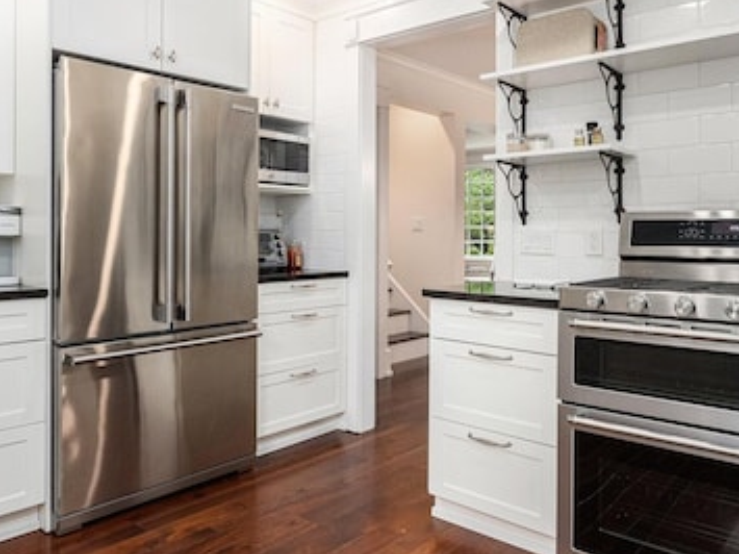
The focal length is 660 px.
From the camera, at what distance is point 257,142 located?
327 cm

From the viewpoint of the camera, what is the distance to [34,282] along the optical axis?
8.88 ft

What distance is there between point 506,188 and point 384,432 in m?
1.73

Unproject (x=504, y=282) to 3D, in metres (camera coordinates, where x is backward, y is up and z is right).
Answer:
(-3.16, -0.02, 0.65)

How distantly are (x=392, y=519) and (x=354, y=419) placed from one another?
125cm

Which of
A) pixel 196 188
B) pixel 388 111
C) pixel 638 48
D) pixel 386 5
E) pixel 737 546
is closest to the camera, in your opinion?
pixel 737 546

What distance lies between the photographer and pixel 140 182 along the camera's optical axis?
2808 mm

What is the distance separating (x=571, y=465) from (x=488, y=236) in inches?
262

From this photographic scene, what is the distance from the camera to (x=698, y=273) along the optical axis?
98.7 inches

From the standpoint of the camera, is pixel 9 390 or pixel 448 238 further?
pixel 448 238

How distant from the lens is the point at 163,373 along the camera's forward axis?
2.95m

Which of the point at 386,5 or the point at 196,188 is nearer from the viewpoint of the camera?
the point at 196,188

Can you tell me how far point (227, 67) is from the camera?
326 cm

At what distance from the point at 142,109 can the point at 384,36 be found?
5.24 ft

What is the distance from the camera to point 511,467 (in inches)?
100

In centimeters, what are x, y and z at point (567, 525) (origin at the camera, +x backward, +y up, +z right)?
(-233, -86, 68)

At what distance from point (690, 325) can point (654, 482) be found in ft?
1.69

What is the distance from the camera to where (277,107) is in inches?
154

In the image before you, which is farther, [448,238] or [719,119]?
[448,238]

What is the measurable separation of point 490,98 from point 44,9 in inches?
203

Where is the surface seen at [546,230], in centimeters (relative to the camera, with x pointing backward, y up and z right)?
(-311, 23, 84)

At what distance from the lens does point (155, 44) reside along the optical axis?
2.94m

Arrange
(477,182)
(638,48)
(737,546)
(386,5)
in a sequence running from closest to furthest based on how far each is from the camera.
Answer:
(737,546) < (638,48) < (386,5) < (477,182)
